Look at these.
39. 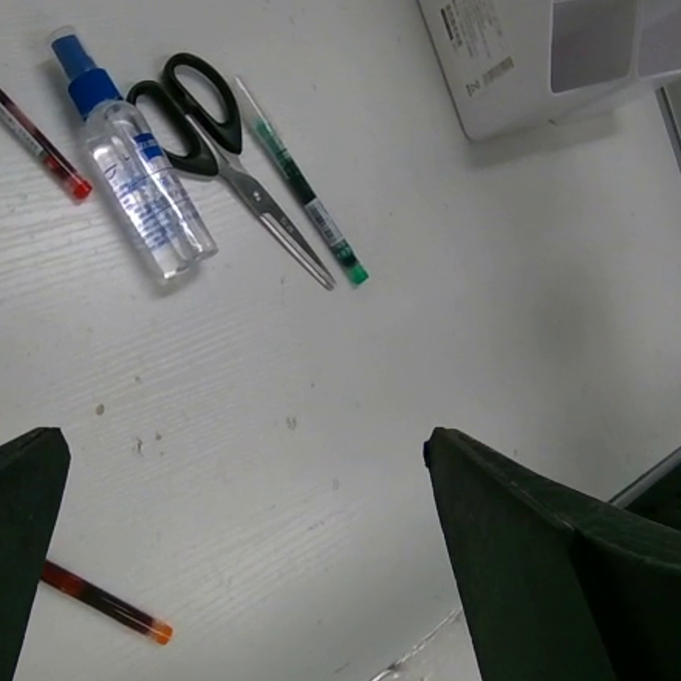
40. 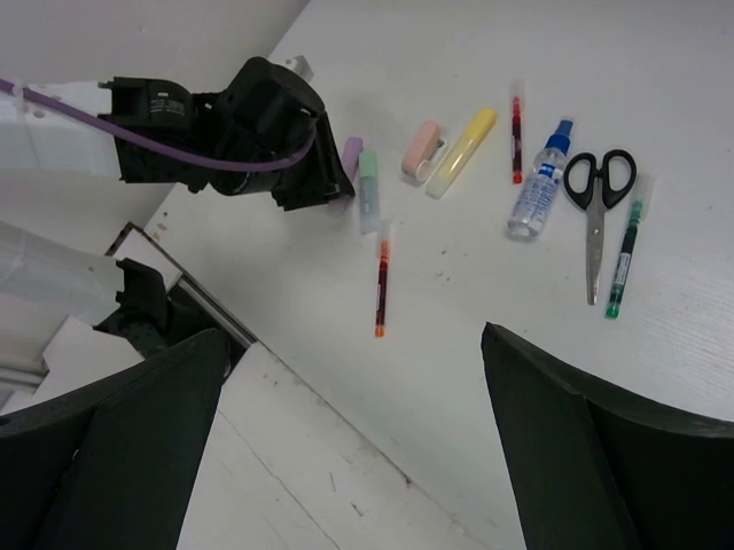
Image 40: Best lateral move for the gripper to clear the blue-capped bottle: left.
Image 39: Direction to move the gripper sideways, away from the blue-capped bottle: right.
